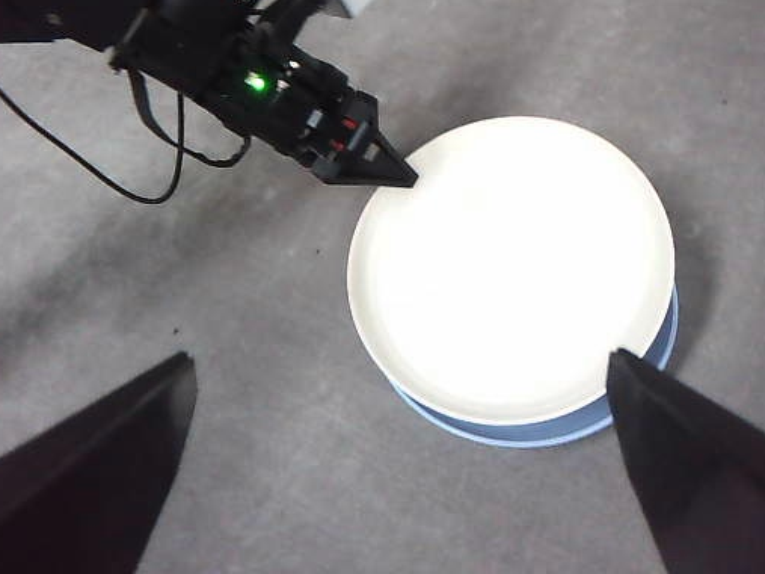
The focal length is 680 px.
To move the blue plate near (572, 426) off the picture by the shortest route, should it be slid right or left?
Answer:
right
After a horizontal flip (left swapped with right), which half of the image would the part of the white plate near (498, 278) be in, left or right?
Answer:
left
